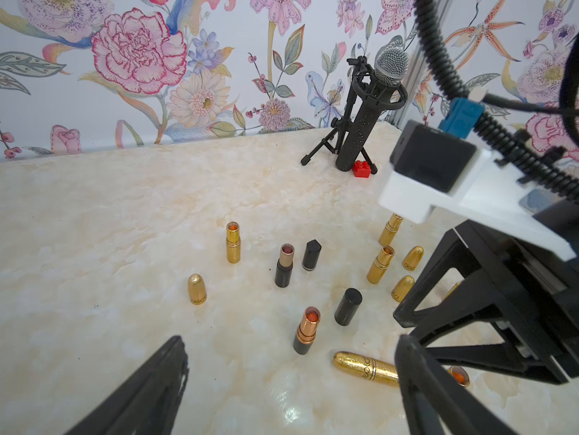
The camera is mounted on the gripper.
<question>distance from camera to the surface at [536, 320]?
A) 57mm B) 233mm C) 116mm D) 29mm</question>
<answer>C</answer>
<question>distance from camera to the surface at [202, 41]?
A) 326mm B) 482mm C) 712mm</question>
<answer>B</answer>
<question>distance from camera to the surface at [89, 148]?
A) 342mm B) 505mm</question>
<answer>B</answer>
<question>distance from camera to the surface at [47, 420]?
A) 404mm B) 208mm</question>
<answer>B</answer>
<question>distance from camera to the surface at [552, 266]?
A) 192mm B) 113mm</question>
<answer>B</answer>
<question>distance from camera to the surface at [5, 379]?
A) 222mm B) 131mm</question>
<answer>A</answer>
